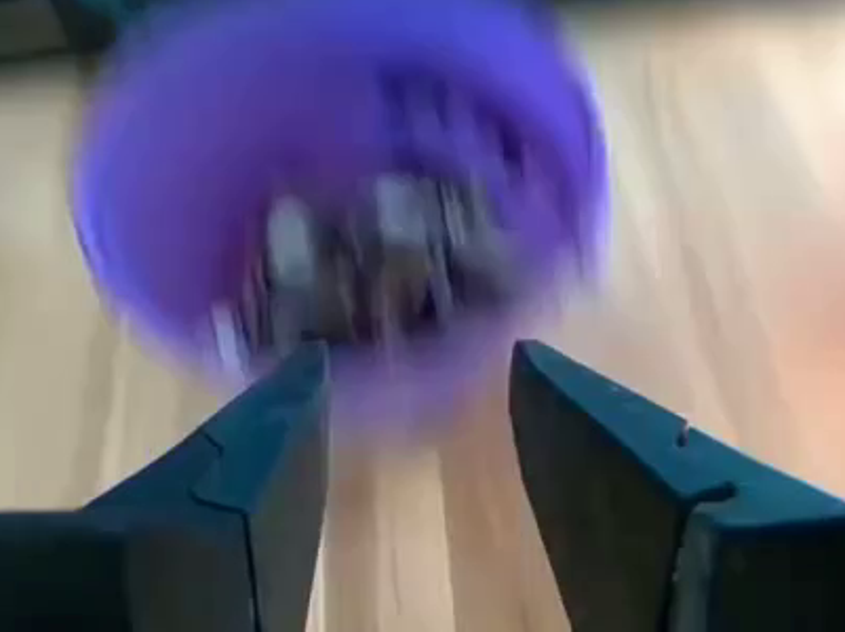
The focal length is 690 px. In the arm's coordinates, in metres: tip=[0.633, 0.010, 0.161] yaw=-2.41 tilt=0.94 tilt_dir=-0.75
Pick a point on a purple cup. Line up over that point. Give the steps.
Purple cup: pixel (247, 108)
Going straight down, the gripper lands at: (448, 552)
Gap right in the picture ≈ -0.062 m
Gap up in the picture ≈ 0.133 m
Picture right, in the arm's axes = (cos(yaw), sin(yaw)) = (cos(-2.41), sin(-2.41)) = (-0.744, -0.668)
Picture up, in the arm's axes = (-sin(yaw), cos(yaw)) = (0.668, -0.744)
Move = gap right × picture right + gap up × picture up = -0.062 × (-0.744, -0.668) + 0.133 × (0.668, -0.744) = (0.135, -0.058) m
Goal = tip + move = (0.633, 0.010) + (0.135, -0.058) = (0.768, -0.048) m
Length of the move = √(0.135² + (-0.058)²) = 0.147 m
Already lined up (within 0.02 m)? 0.147 ≥ 0.02, so no
